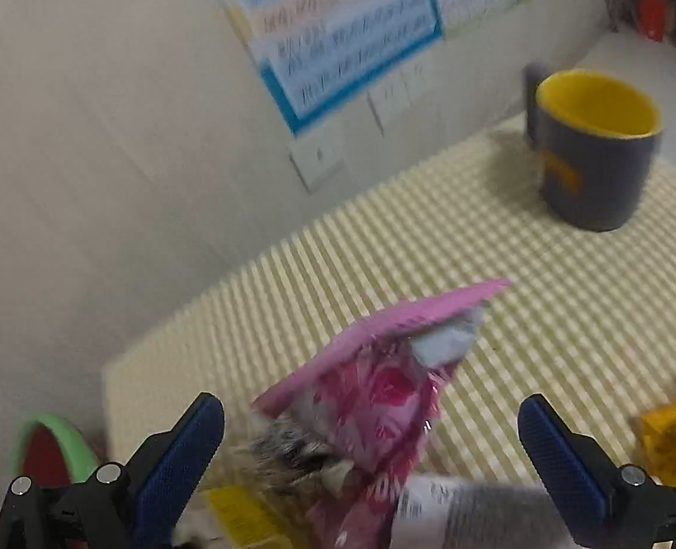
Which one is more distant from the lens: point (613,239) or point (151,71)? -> Point (151,71).
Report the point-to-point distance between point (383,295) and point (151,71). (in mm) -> 361 millimeters.
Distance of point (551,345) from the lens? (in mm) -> 181 millimeters.
